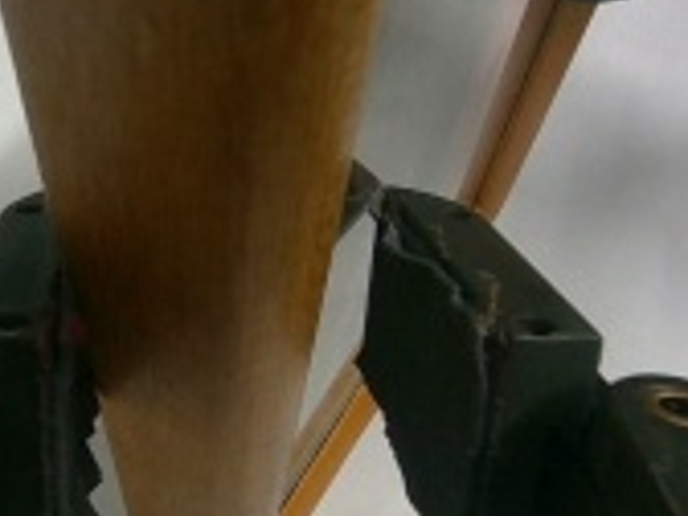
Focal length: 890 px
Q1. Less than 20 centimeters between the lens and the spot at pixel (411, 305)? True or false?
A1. true

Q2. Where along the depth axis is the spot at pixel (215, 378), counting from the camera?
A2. 8.0 centimeters, roughly.

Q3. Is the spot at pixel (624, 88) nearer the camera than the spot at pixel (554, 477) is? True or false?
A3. false

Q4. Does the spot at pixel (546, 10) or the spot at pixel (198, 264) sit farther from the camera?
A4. the spot at pixel (546, 10)

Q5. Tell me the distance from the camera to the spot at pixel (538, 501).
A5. I'd say 8.1 centimeters.

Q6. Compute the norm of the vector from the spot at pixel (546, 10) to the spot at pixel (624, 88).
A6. Somewhere around 21.1 centimeters.

